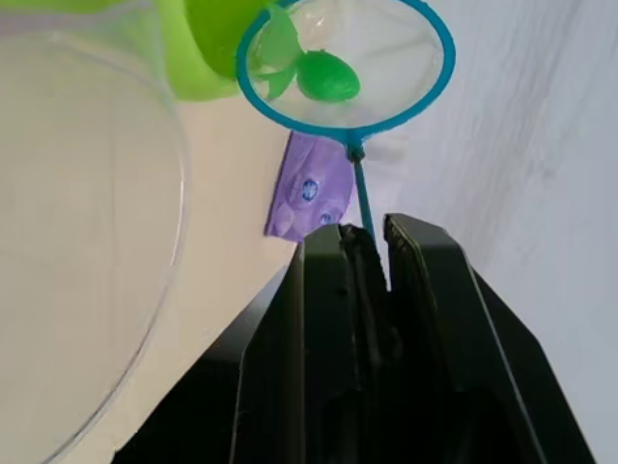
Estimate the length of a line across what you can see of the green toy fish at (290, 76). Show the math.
Physical size ~ 2.3 cm
Edges: (271, 99), (312, 51)
Size in pixels = sqrt((312 - 271)**2 + (99 - 51)**2) = 63 px
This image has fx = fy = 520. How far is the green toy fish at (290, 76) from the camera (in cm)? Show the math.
Depth = focal length * physical size / size in pixels = 520 * 2.3 / 63 = 19.0 cm
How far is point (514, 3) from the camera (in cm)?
56.5
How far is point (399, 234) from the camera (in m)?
0.078
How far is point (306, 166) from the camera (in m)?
0.409
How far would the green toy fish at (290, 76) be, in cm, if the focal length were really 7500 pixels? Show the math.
Depth = focal length * physical size / size in pixels = 7500 * 2.3 / 63 = 273.8 cm
